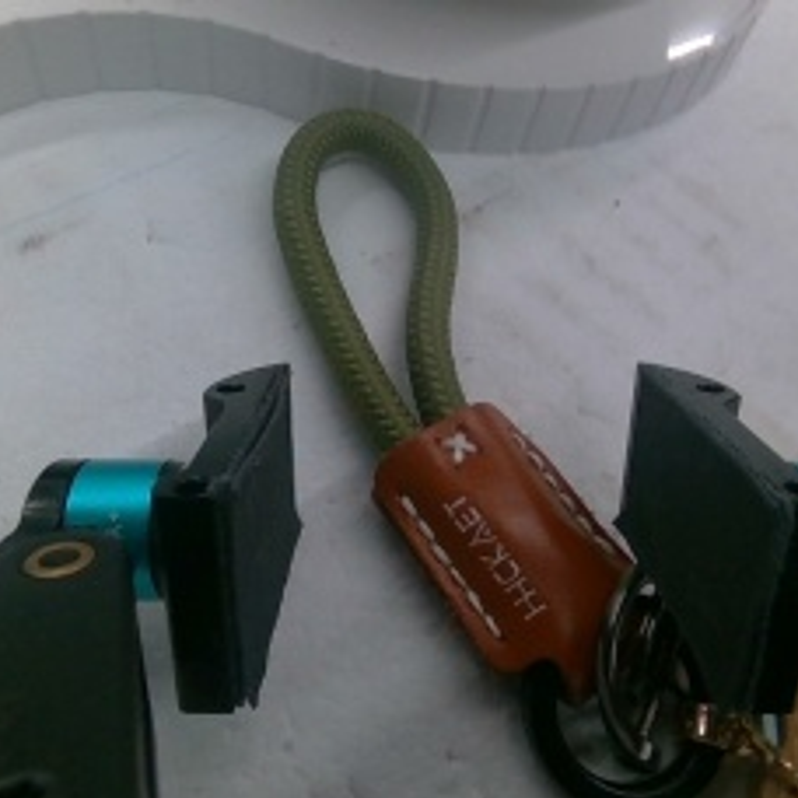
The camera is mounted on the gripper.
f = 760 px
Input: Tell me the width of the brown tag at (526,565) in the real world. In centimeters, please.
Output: My estimate is 2.3 cm.
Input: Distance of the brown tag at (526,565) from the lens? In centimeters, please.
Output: Looks like 9.7 cm.
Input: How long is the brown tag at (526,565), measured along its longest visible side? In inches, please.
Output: Probably 1.4 in.
